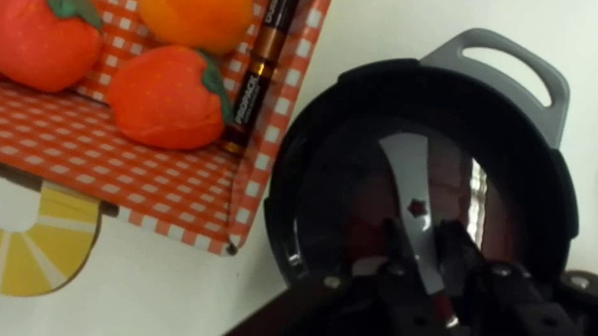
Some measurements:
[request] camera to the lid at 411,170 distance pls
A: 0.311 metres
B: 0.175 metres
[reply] B
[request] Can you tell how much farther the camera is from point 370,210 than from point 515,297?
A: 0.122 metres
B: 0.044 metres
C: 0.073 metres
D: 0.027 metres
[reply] C
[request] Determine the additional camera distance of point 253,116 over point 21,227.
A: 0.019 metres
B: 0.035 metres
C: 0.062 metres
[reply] C
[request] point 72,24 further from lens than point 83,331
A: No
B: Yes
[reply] A
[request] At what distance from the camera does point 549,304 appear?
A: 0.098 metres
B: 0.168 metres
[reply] A
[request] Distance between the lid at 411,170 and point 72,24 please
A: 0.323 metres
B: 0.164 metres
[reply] B
